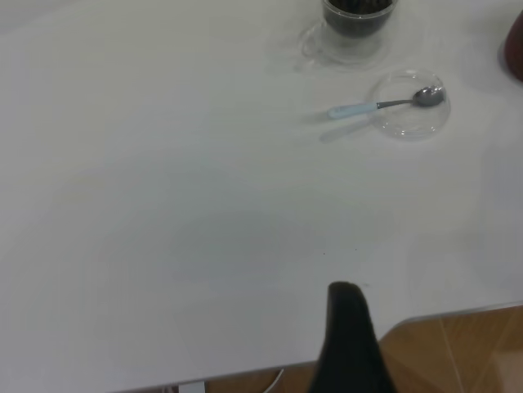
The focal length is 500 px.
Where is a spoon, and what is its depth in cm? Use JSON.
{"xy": [431, 96], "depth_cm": 55.7}
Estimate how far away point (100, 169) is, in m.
0.539
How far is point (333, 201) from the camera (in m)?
0.514
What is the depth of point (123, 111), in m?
0.570
